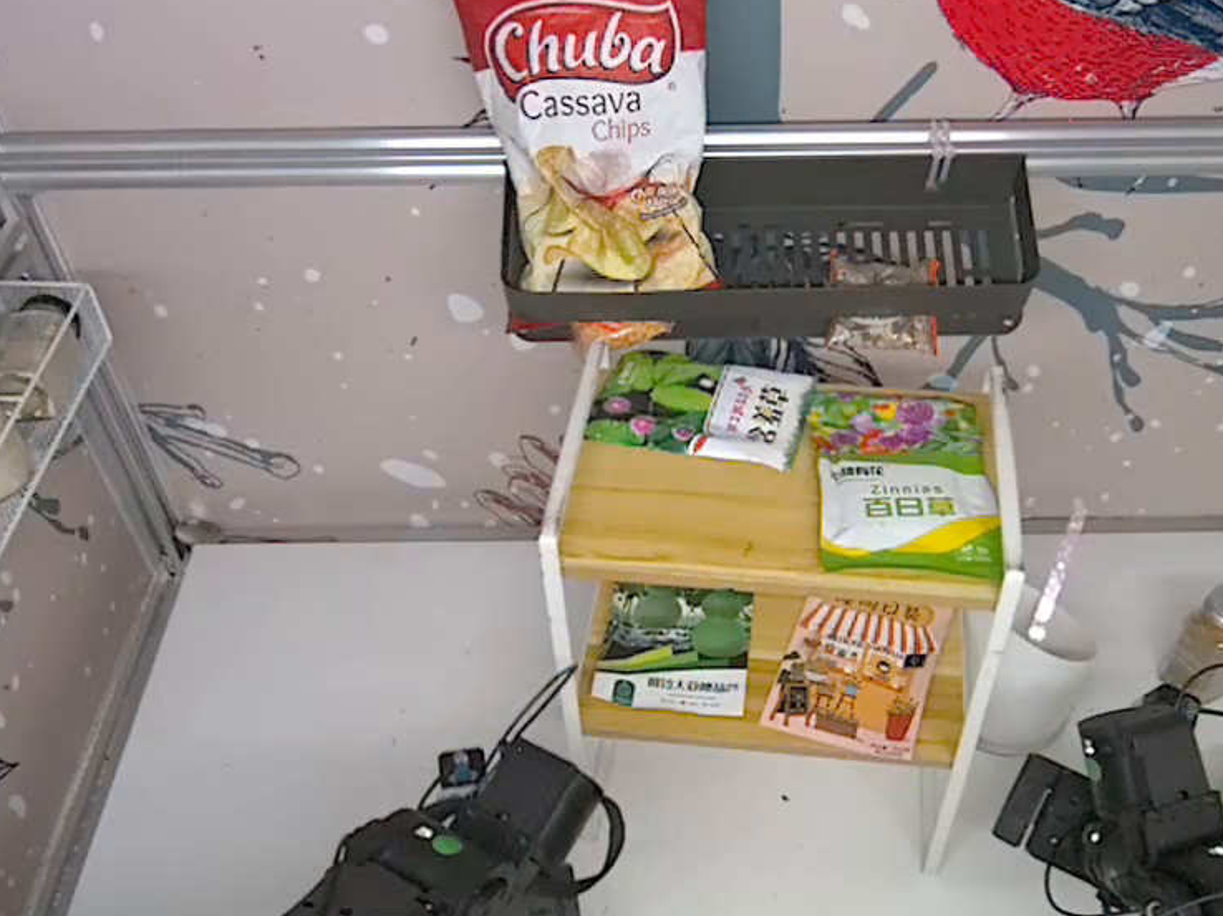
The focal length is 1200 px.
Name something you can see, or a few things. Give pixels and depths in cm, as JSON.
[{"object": "dark green lower seed bag", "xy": [685, 653], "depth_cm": 92.9}, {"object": "pink straw spoon", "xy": [1046, 603], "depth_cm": 103.5}, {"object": "white cup", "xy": [1069, 636], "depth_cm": 102.8}, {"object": "pink shop picture packet", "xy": [862, 674], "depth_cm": 91.0}, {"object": "wooden two-tier shelf", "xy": [761, 565], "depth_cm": 75.5}]
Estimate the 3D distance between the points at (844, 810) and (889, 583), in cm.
32.9
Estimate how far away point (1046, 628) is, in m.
1.03
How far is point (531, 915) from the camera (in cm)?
78.5
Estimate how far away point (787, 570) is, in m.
0.75
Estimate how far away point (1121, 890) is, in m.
0.74
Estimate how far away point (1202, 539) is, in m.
1.24
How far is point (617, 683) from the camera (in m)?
0.90
